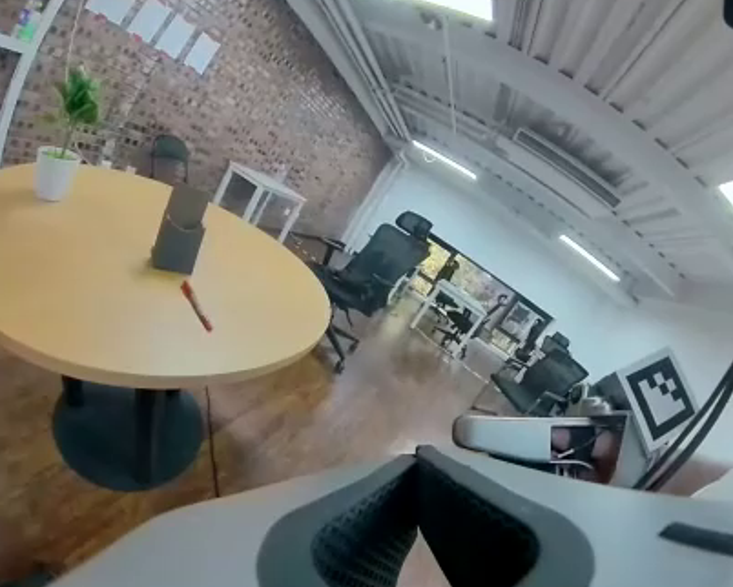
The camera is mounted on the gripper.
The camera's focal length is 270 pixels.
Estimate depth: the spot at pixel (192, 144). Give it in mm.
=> 2275 mm.
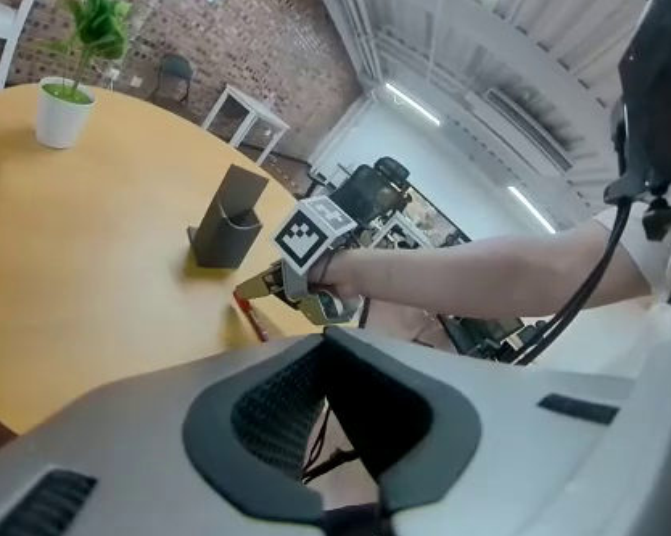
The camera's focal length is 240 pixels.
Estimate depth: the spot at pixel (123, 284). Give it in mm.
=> 245 mm.
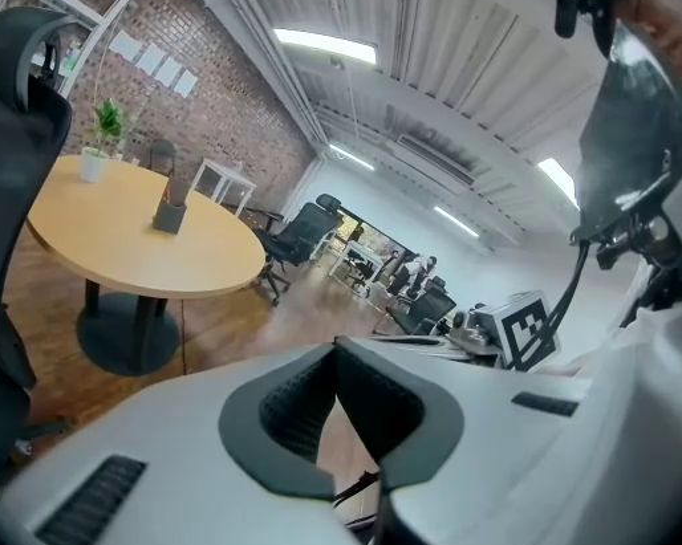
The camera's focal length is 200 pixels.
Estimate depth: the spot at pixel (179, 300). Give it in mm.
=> 1172 mm.
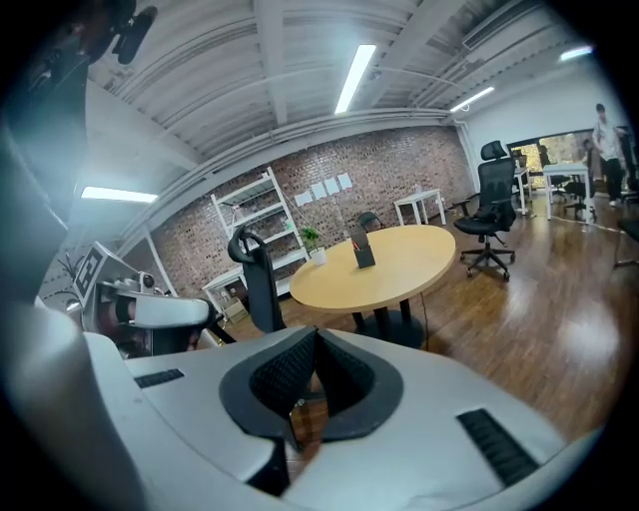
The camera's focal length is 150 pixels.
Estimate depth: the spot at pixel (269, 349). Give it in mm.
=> 71 mm.
